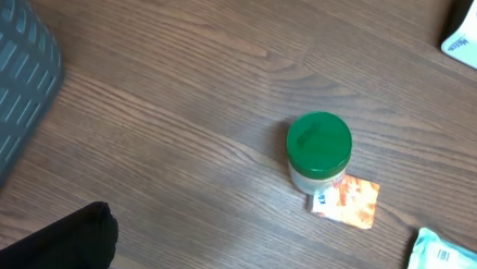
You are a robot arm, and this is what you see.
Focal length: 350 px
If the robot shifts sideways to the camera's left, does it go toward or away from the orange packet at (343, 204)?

Away from

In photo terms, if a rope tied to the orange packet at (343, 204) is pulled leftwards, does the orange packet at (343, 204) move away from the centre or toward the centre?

Toward the centre

